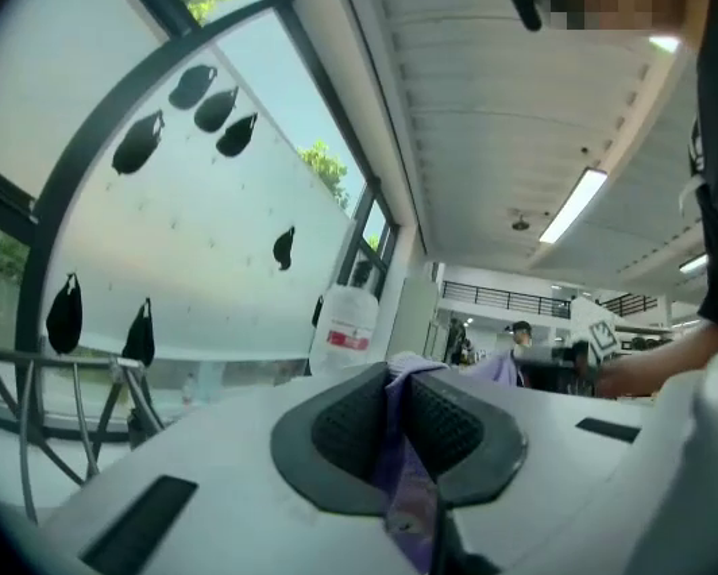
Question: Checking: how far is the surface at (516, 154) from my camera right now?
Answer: approx. 1272mm

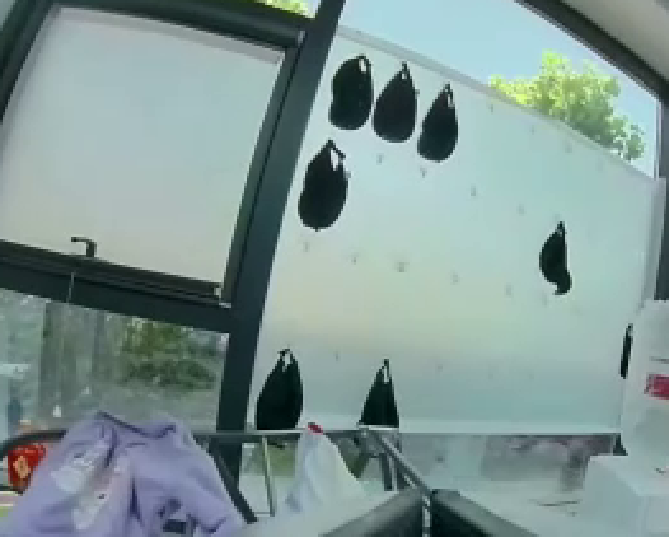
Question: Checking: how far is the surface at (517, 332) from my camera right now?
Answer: approx. 1269mm

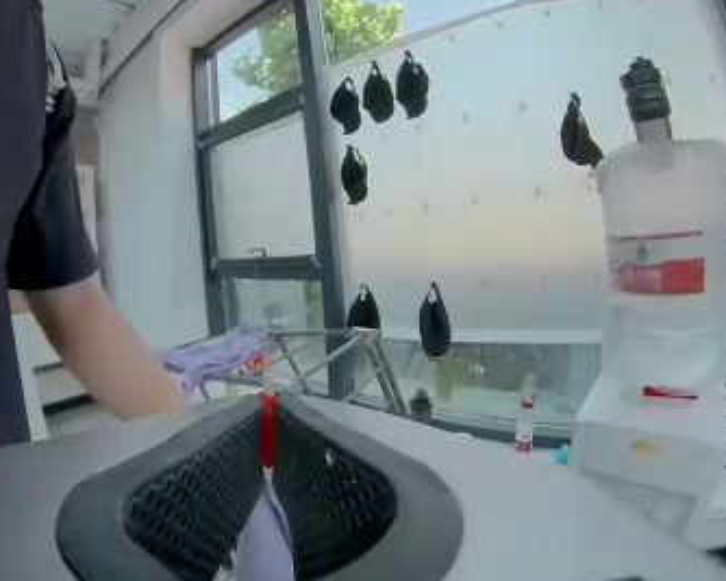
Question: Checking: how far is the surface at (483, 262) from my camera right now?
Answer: approx. 1272mm

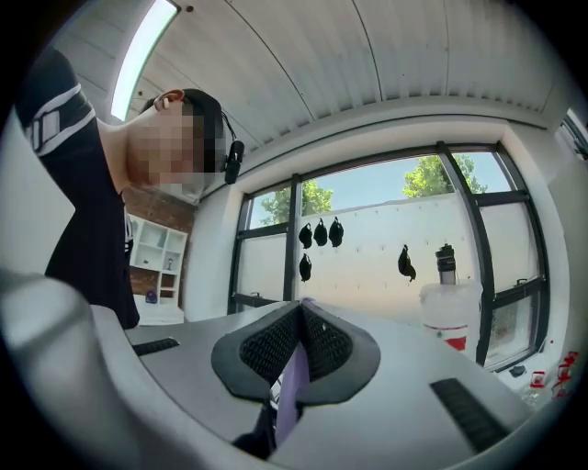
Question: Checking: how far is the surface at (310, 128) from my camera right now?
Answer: approx. 1228mm

